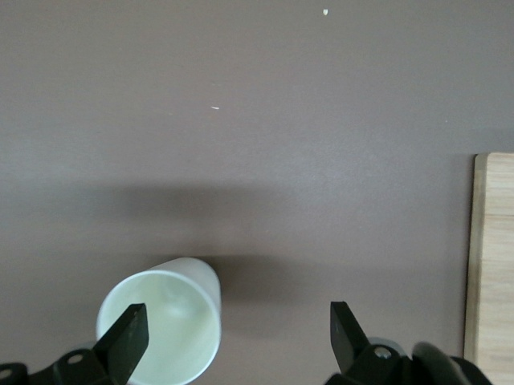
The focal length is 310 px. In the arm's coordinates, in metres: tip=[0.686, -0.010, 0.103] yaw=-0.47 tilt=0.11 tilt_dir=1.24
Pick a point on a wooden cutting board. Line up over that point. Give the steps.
Wooden cutting board: at (490, 305)
Where the gripper would land: (247, 261)
Gap right in the picture: about 0.202 m
Gap up in the picture: about -0.038 m
Picture right, in the arm's axes = (cos(yaw), sin(yaw)) = (cos(-0.47), sin(-0.47)) = (0.892, -0.453)
Picture up, in the arm's axes = (-sin(yaw), cos(yaw)) = (0.453, 0.892)
Move = gap right * picture right + gap up * picture up = 0.202 * (0.892, -0.453) + (-0.038) * (0.453, 0.892) = (0.163, -0.125) m
Goal = tip + move = (0.686, -0.010) + (0.163, -0.125) = (0.849, -0.135) m
Length of the move = sqrt(0.163^2 + (-0.125)^2) = 0.205 m
Lined up to begin with (within 0.02 m)? 0.205 >= 0.02, so no
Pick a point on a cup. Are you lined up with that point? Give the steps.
Cup: at (179, 290)
Where the gripper would land: (247, 261)
Gap right in the picture: about -0.060 m
Gap up in the picture: about -0.025 m
Picture right, in the arm's axes = (cos(yaw), sin(yaw)) = (cos(-0.47), sin(-0.47)) = (0.892, -0.453)
Picture up, in the arm's axes = (-sin(yaw), cos(yaw)) = (0.453, 0.892)
Move = gap right * picture right + gap up * picture up = -0.060 * (0.892, -0.453) + (-0.025) * (0.453, 0.892) = (-0.065, 0.005) m
Goal = tip + move = (0.686, -0.010) + (-0.065, 0.005) = (0.621, -0.005) m
Length of the move = sqrt((-0.065)^2 + 0.005^2) = 0.065 m
Lined up (within 0.02 m)? 0.065 >= 0.02, so no
